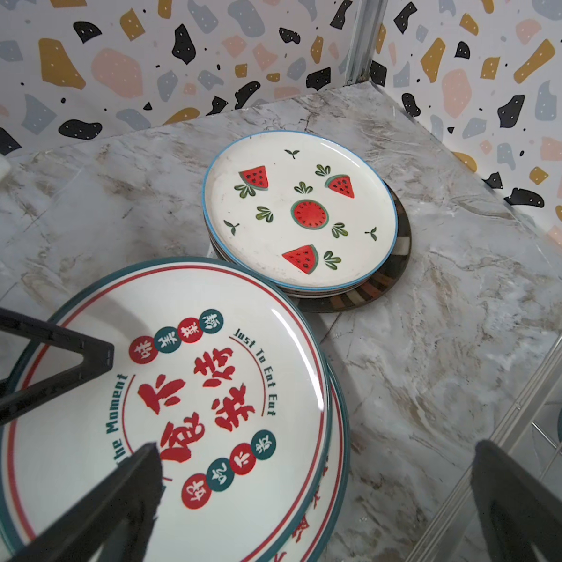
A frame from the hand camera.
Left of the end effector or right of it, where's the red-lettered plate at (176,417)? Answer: left
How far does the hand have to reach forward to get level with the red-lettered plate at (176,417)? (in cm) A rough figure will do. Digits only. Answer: 9
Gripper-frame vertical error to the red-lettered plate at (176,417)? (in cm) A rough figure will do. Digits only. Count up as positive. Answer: -9
